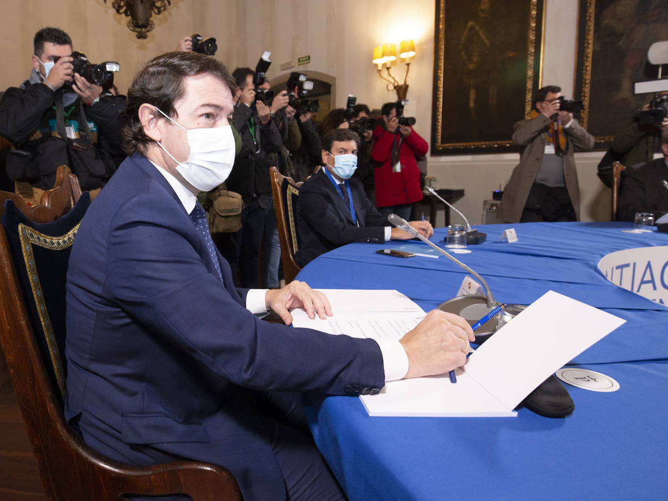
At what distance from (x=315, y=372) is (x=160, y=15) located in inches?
296

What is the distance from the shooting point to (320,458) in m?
0.91

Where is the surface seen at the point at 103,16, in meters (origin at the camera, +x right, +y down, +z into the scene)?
(-3.03, -3.07, 5.85)

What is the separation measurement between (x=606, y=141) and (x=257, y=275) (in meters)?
3.72

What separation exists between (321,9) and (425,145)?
3227mm

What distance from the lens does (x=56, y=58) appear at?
233 cm

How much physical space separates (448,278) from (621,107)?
423 centimetres

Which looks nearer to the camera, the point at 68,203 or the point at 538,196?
the point at 68,203

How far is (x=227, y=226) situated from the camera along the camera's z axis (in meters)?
3.15

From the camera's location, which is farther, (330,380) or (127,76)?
(127,76)

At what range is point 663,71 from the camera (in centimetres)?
422

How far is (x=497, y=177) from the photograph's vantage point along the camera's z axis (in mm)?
5265

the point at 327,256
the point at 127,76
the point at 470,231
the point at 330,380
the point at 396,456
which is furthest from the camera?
the point at 127,76

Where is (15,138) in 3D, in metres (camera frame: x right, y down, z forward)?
(-1.61, -0.57, 2.26)

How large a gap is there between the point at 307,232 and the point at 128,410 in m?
1.81

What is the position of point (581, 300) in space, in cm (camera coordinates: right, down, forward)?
(62, 13, 112)

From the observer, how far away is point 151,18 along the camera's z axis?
6132 millimetres

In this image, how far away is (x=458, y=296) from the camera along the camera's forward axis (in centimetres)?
102

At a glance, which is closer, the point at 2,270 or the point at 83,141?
the point at 2,270

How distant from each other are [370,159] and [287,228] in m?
2.23

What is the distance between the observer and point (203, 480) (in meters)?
0.73

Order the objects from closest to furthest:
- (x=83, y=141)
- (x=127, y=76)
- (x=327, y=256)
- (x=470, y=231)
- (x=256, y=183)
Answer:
1. (x=327, y=256)
2. (x=470, y=231)
3. (x=83, y=141)
4. (x=256, y=183)
5. (x=127, y=76)

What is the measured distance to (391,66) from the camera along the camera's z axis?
5.80 metres
